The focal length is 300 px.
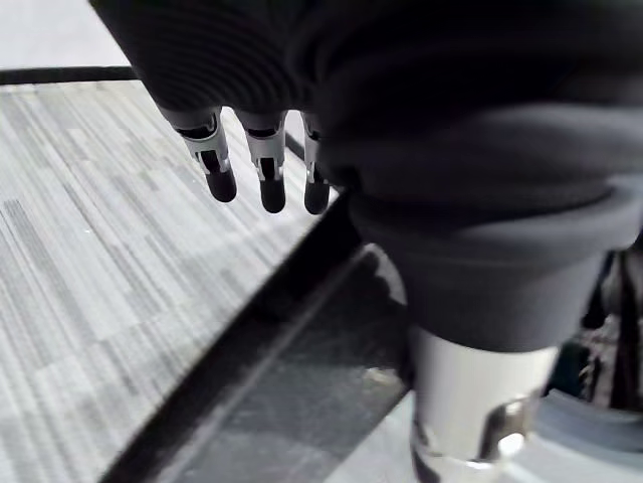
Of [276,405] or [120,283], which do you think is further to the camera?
[120,283]

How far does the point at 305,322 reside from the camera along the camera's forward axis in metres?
0.089

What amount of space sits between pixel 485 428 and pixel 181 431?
3.70 inches

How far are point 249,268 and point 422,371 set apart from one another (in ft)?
2.255

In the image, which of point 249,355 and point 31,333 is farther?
point 31,333

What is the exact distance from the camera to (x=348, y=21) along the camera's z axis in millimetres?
46

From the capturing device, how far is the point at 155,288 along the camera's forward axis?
24.70 inches

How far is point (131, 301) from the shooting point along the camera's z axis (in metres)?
0.594

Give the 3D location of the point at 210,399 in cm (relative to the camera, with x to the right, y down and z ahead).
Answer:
(-3.7, 4.6, 9.6)

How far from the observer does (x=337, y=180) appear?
69 mm

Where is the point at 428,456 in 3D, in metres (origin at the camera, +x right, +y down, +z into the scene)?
(0.033, 0.066, 0.100)

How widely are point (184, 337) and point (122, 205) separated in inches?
15.03

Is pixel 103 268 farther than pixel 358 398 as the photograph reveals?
Yes

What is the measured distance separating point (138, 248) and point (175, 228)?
9.4 centimetres

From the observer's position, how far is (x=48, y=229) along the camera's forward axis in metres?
0.632

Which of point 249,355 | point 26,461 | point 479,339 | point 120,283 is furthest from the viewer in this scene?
point 120,283

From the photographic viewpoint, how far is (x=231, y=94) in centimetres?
7.2

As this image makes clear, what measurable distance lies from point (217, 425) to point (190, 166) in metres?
0.941

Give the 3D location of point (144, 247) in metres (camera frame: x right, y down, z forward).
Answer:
(-0.411, -0.012, 0.680)

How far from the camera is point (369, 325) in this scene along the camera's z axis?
82 mm

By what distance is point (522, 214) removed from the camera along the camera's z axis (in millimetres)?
50

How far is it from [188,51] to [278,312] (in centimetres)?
6.6

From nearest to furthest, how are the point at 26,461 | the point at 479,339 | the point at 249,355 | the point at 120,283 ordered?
1. the point at 479,339
2. the point at 249,355
3. the point at 26,461
4. the point at 120,283
